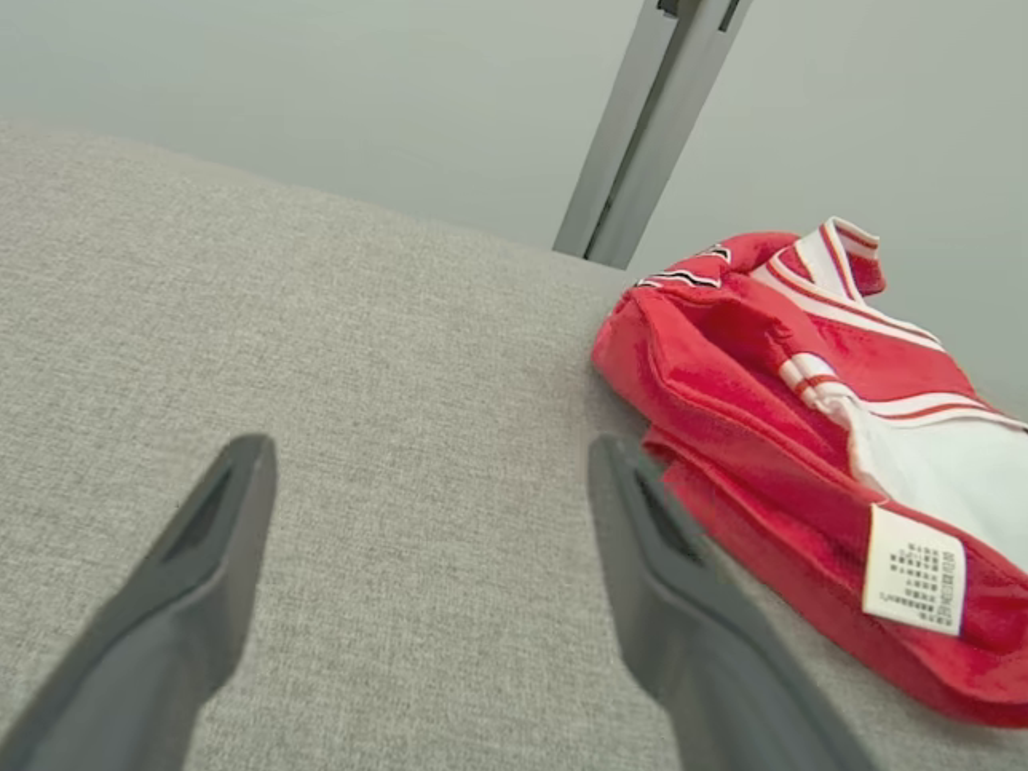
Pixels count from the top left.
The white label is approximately 28 mm in width.
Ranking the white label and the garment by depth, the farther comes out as the garment.
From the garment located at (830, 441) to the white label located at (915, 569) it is 53 mm.
